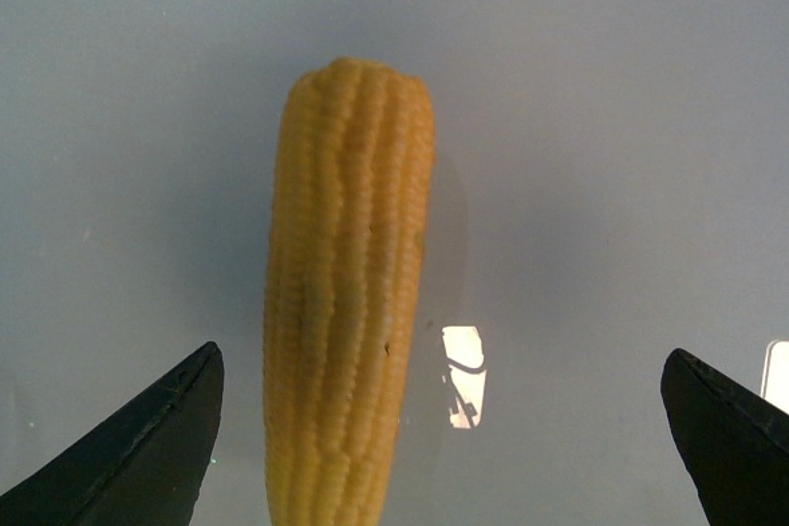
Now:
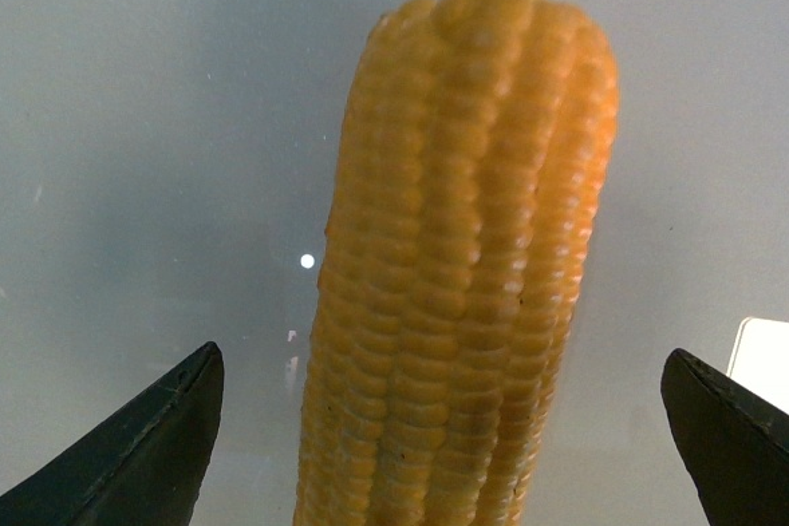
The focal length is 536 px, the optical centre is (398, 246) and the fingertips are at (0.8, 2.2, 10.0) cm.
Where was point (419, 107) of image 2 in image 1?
[307, 127]
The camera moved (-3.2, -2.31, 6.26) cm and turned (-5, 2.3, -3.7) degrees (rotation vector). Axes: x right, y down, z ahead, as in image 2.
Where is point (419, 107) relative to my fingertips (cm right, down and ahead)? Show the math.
In image 1: (307, 127)
Lens distortion: small
Without the rotation = (307, 127) rotated by (5, -2.3, 3.7) degrees = (292, 69)
Shift in x = 292 - 419 = -127 px
Pixels from centre = 292 - 398 = -106 px
Depth = (focal length · move right - pixels from centre · move ahead) / shift = (536 · (-3.2) - (-106) · 6.26) / (-127) = (-1715.2 - (-663.56)) / (-127) = -1051.64 / (-127) = 8.3 cm
Right of the camera = (x - centre x) · depth / focal length = (419 - 398) · 8.3 / 536 = 0.3 cm
Down from the camera = (y - centre y) · depth / focal length = (107 - 246) · 8.3 / 536 = -2.2 cm
From the fingertips = (right, down, depth) - fingertips = (0.3, -2.2, 8.3) - (0.8, 2.2, 10.0) = (-0.5, -4.4, -1.7) cm
If I closed now, would that point be between the fingertips? no
